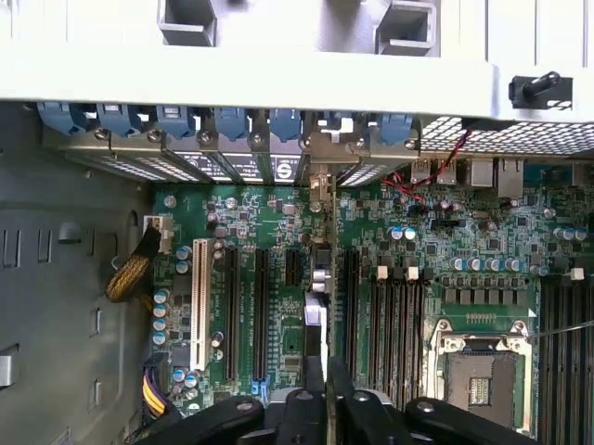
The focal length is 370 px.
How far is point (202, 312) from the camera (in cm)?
23.9
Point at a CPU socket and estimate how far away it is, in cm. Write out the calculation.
Location: (478, 380)
Endpoints: (426, 375), (533, 376)
Span in the image = √((533 - 426)² + (376 - 375)²) = 107 px
Actual span ≈ 7.9 cm
Depth = focal length · actual span / span in the image = 370 · 7.9 / 107 = 27.3 cm
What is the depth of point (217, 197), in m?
0.25
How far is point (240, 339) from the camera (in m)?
0.25
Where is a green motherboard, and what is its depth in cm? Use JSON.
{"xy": [279, 209], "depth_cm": 25.4}
